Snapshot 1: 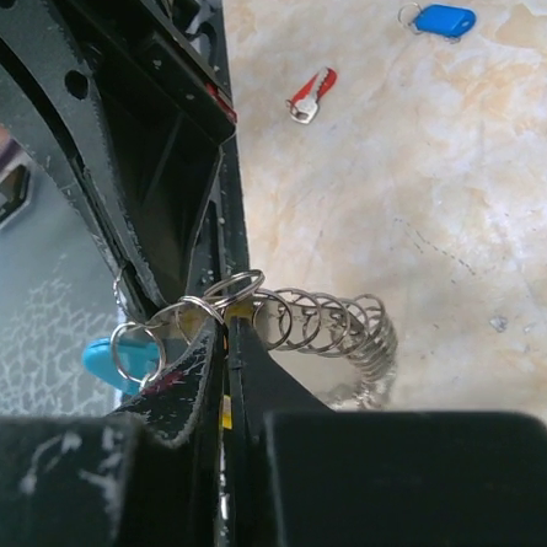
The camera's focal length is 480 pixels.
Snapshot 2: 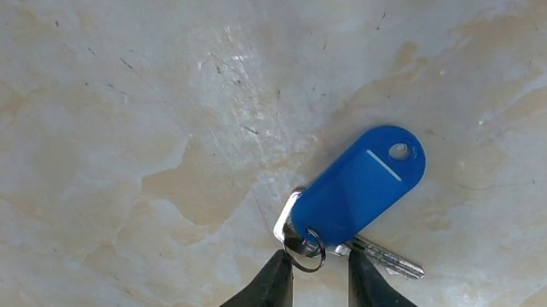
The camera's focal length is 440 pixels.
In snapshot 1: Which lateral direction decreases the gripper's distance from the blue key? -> right
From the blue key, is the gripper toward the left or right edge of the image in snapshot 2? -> left
